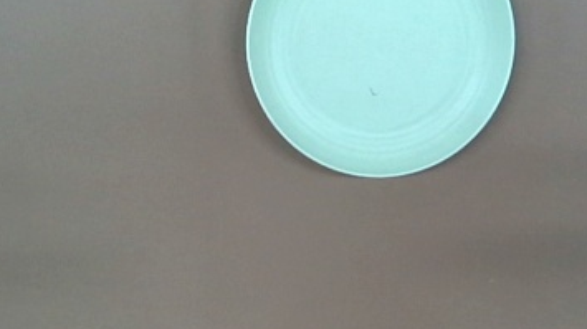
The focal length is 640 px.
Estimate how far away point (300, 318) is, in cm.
62.4
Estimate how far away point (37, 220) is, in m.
0.598
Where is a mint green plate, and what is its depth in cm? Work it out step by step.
Position in the image: (382, 33)
Edge pixels: (247, 41), (513, 41)
Span in the image = 513 - 247 = 266 px
True span ~ 22.8 cm
Depth = focal length * true span / span in the image = 640 * 22.8 / 266 = 54.9 cm
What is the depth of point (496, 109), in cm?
57.4
